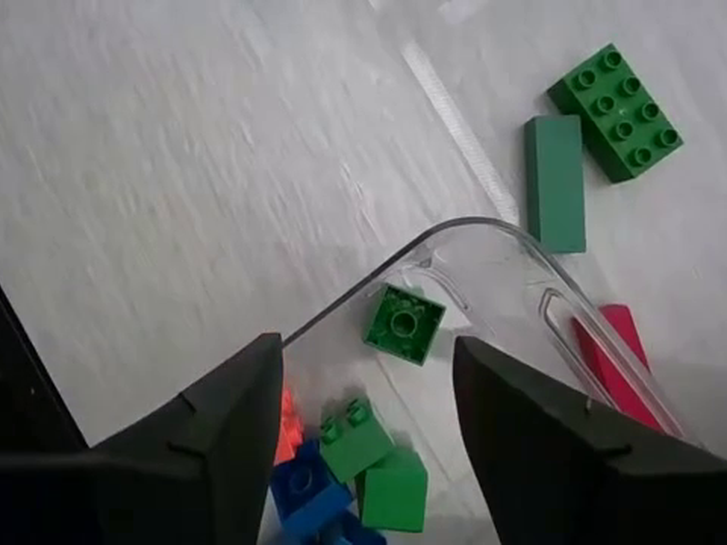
Query: How much reach is still needed along the approach axis to get level with the small square blue block at column 312, row 498?
Result: 3.4 in
Query: From the tips of the fingers, how far is it to the small green block at column 355, row 441?
Result: 5.8 in
Query: Relative to the claw's center line in the wrist camera, how far up or down is the small square blue block at column 312, row 498?
Result: Down by 5.0 in
Query: Compute the lateral displacement of the small square blue block at column 312, row 498 from the center of the fingertips.
Result: Left by 0.7 in
